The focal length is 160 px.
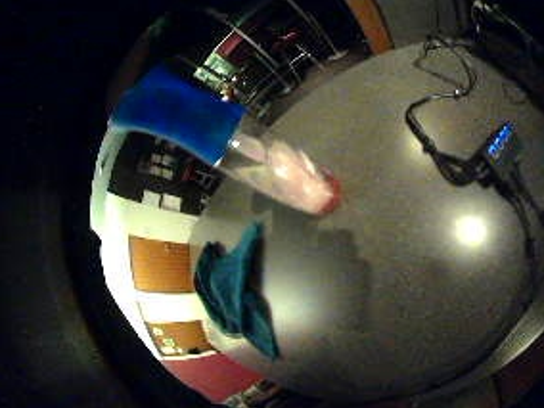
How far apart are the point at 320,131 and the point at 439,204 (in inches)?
9.11

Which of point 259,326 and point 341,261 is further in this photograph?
point 259,326

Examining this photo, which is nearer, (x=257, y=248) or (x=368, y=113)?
(x=368, y=113)

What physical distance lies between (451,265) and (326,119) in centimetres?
30.5

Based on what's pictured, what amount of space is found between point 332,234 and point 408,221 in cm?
10.4

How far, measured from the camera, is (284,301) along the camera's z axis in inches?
9.70

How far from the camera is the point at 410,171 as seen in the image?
130mm

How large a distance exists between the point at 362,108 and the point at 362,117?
0.077ft

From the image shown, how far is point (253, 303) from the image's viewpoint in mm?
285

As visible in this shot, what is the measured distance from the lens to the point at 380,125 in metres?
0.17

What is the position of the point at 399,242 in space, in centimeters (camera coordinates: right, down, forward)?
(13.7, 4.6, 13.0)

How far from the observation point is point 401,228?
5.17 inches

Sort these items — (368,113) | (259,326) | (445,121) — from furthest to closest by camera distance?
(259,326) → (368,113) → (445,121)

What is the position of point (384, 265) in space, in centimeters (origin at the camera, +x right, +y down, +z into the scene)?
(12.2, 7.4, 13.8)

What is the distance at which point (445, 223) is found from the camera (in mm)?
89

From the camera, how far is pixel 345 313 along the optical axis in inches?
6.35

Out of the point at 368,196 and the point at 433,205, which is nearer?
the point at 433,205

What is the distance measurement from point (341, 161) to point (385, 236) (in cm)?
12.7

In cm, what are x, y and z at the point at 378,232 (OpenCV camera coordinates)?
(12.2, 3.6, 15.2)

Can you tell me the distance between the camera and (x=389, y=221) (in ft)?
0.47

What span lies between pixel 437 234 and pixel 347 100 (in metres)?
0.27

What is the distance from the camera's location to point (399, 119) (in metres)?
0.15

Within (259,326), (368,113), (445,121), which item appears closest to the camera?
(445,121)
